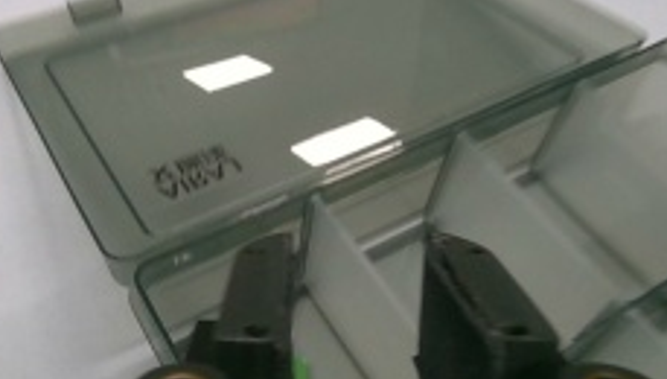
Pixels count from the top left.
From where the picture was taken, point (x=117, y=377) is about 7 inches away.
Looking through the camera, point (x=531, y=97) is about 8 inches away.
Along the camera's viewing axis, point (x=531, y=214) is 7 inches out.
Going straight from point (x=10, y=94) to point (x=531, y=214) covers 7 inches.
